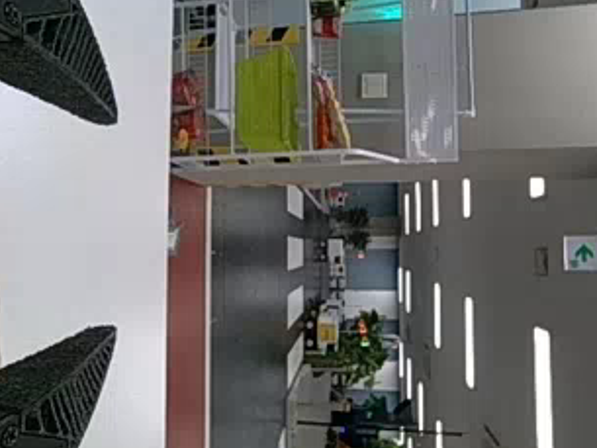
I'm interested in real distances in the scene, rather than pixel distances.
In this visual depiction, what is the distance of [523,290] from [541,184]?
1131 millimetres

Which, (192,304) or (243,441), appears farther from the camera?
(243,441)

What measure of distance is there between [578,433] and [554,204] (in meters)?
1.773

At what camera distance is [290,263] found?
706.8 centimetres

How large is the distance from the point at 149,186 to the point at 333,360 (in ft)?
28.602

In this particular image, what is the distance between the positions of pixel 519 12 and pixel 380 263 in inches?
329.93

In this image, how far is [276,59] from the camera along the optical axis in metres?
1.487

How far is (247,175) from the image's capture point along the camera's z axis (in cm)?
258.2

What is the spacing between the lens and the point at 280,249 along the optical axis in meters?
6.259

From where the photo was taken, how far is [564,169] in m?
2.431

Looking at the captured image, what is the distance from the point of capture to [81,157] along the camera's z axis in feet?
1.360

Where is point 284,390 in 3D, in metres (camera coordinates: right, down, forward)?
(-0.213, 2.491, 6.320)

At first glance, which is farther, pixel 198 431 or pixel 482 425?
pixel 482 425

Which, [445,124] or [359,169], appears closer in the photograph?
[445,124]

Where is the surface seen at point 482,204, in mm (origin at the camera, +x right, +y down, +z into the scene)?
(2407, -257, 5647)

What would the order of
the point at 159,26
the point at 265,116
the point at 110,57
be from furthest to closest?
1. the point at 265,116
2. the point at 159,26
3. the point at 110,57

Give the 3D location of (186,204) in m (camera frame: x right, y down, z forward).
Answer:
(-0.745, -0.131, 2.798)

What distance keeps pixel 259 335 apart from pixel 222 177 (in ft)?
8.708

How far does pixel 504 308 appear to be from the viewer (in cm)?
486.7

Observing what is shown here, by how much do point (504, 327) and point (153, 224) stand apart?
5.138 meters

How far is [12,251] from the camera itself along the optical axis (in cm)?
33.2

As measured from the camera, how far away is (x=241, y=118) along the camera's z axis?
149.8 centimetres

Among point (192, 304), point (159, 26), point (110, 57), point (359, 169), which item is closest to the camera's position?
point (110, 57)
